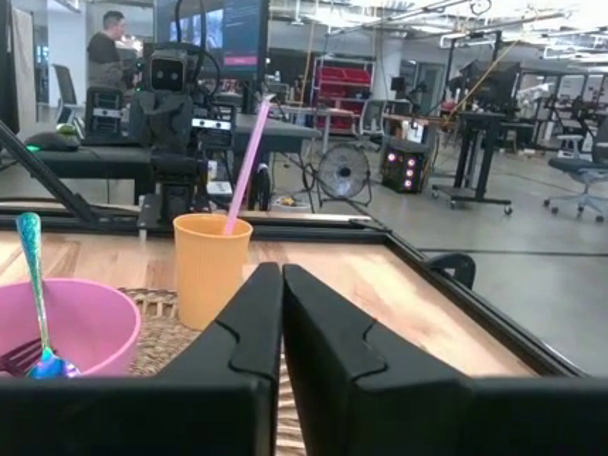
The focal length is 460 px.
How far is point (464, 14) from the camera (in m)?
5.455
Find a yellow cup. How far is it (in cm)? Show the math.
Location: (213, 255)
Endpoints: (176, 271), (241, 271)
Apparent size = 241 - 176 = 65 px
Real size ~ 6.6 cm
Distance = focal length * real size / apparent size = 460 * 6.6 / 65 = 46.7 cm
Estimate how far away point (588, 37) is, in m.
5.391
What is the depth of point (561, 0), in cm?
527.5
